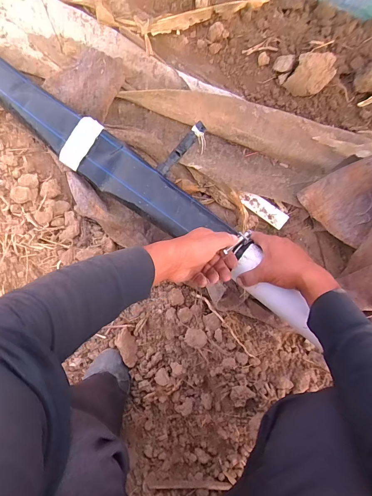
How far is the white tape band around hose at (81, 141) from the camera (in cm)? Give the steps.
Edge pixels: (94, 120), (64, 165)
True size ≈ 11.8 cm
Size in pixels = √((94 − 64)² + (165 − 120)²) = 54 px
Focal length ≈ 300 px
Depth = focal length × true size ÷ size in pixels = 300 × 11.8 ÷ 54 = 65.6 cm
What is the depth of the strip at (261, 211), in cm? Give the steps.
Edge pixels: (240, 193), (284, 224)
True size ≈ 12.0 cm
Size in pixels = √((284 − 240)² + (224 − 193)²) = 54 px
Depth = focal length × true size ÷ size in pixels = 300 × 12.0 ÷ 54 = 66.7 cm
